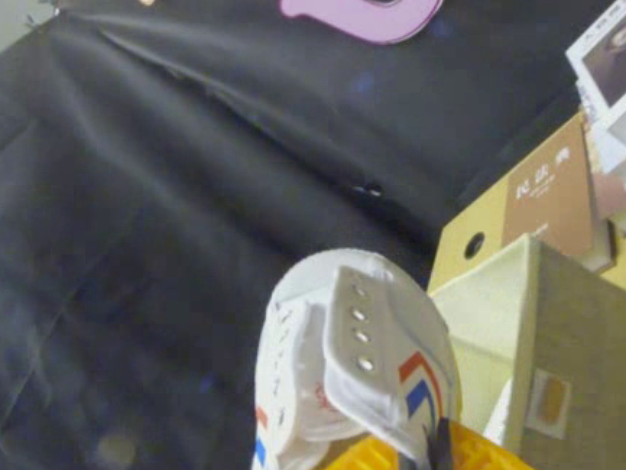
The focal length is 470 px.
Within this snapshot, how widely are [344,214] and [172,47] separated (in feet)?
2.397

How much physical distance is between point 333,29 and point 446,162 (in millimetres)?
466

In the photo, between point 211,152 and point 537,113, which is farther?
point 211,152

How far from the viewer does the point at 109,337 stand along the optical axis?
2.812 feet

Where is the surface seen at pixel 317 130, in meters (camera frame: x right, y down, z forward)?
(0.003, -0.306, 1.201)

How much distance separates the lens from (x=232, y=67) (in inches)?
46.42

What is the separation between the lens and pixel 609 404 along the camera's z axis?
23.2cm

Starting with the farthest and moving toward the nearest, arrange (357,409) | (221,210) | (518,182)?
(221,210) > (518,182) > (357,409)

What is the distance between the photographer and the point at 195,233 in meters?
1.040

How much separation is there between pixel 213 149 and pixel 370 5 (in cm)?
54.5

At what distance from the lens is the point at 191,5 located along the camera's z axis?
1.076 meters

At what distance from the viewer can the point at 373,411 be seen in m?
0.118

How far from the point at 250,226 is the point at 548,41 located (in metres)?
0.792

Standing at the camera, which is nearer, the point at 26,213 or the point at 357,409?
the point at 357,409

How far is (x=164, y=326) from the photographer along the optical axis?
909mm

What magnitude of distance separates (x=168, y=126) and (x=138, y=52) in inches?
13.10

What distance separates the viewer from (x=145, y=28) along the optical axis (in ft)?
3.896

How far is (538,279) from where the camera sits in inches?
10.56

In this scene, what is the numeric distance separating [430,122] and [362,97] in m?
0.177

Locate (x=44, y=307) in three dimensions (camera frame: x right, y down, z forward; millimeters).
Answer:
(-554, 158, 837)

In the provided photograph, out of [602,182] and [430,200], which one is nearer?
[602,182]

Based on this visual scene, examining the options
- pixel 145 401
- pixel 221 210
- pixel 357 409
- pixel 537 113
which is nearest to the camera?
pixel 357 409

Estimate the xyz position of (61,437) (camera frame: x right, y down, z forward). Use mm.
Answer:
(-498, 411, 716)
